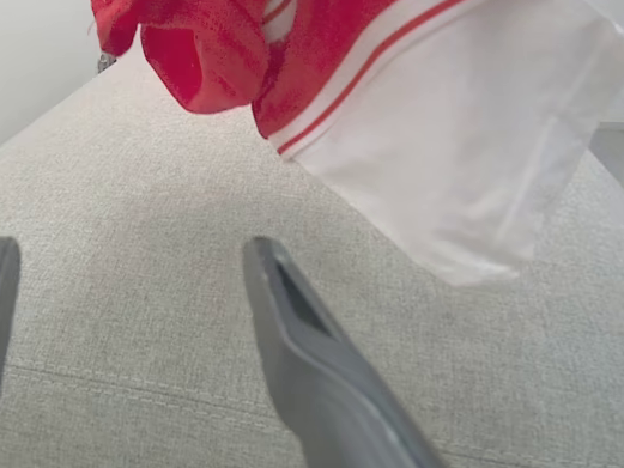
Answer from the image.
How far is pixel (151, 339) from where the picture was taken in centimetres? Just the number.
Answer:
29.6
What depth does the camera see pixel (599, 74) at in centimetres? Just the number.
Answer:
24.7
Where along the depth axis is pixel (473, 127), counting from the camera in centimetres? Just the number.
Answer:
25.8
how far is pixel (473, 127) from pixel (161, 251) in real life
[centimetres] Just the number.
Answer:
17.9
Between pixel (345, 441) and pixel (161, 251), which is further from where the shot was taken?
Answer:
pixel (161, 251)
